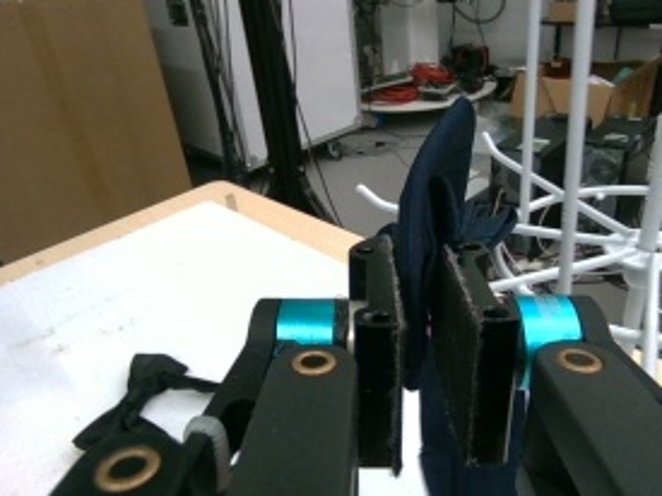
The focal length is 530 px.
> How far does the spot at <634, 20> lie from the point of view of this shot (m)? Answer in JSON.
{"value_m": 2.464}
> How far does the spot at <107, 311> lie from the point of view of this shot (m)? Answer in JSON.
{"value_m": 0.541}
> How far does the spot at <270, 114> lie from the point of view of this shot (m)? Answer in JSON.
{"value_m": 1.508}
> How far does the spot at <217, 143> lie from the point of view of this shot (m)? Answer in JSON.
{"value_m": 2.426}
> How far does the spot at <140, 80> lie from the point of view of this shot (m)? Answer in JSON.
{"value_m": 1.989}
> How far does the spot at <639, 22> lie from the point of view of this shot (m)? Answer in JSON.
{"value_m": 2.461}
